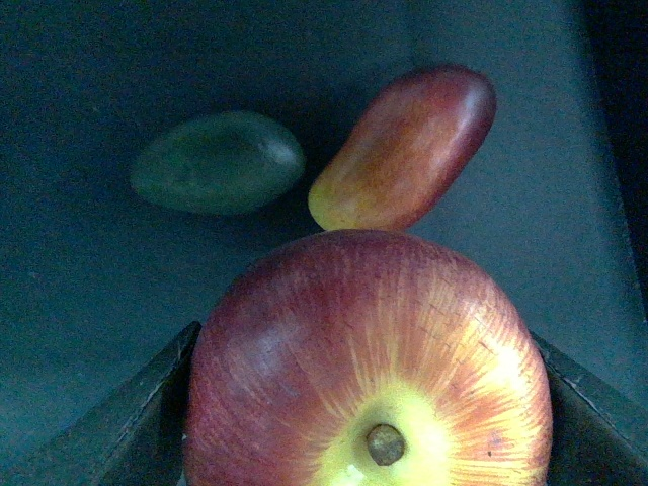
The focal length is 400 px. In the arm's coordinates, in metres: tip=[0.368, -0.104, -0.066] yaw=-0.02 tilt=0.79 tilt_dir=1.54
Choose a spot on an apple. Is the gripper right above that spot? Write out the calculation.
Apple: at (354, 294)
Spot straight below the gripper: (355, 338)
Error right in the picture ~ -0.004 m
Error up in the picture ~ 0.005 m
Picture right, in the arm's axes = (cos(yaw), sin(yaw)) = (cos(-0.02), sin(-0.02)) = (1.000, -0.020)
Picture up, in the arm's axes = (-sin(yaw), cos(yaw)) = (0.020, 1.000)
Move = error right * picture right + error up * picture up = -0.004 * (1.000, -0.020) + 0.005 * (0.020, 1.000) = (-0.004, 0.005) m
New position = tip + move = (0.368, -0.104) + (-0.004, 0.005) = (0.364, -0.099) m
Length of the move = sqrt((-0.004)**2 + 0.005**2) = 0.006 m
Lined up (within 0.02 m)? 0.006 < 0.02, so yes
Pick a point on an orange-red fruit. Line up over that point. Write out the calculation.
Orange-red fruit: at (405, 152)
Spot straight below the gripper: (355, 338)
Error right in the picture ~ 0.034 m
Error up in the picture ~ 0.097 m
Picture right, in the arm's axes = (cos(yaw), sin(yaw)) = (cos(-0.02), sin(-0.02)) = (1.000, -0.020)
Picture up, in the arm's axes = (-sin(yaw), cos(yaw)) = (0.020, 1.000)
Move = error right * picture right + error up * picture up = 0.034 * (1.000, -0.020) + 0.097 * (0.020, 1.000) = (0.036, 0.096) m
New position = tip + move = (0.368, -0.104) + (0.036, 0.096) = (0.404, -0.008) m
Length of the move = sqrt(0.036**2 + 0.096**2) = 0.103 m
Lined up already (within 0.02 m)? 0.103 >= 0.02, so no
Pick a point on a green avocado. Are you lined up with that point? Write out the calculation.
Green avocado: at (218, 163)
Spot straight below the gripper: (355, 338)
Error right in the picture ~ -0.064 m
Error up in the picture ~ 0.094 m
Picture right, in the arm's axes = (cos(yaw), sin(yaw)) = (cos(-0.02), sin(-0.02)) = (1.000, -0.020)
Picture up, in the arm's axes = (-sin(yaw), cos(yaw)) = (0.020, 1.000)
Move = error right * picture right + error up * picture up = -0.064 * (1.000, -0.020) + 0.094 * (0.020, 1.000) = (-0.062, 0.095) m
New position = tip + move = (0.368, -0.104) + (-0.062, 0.095) = (0.306, -0.009) m
Length of the move = sqrt((-0.062)**2 + 0.095**2) = 0.113 m
Lined up (within 0.02 m)? 0.113 >= 0.02, so no
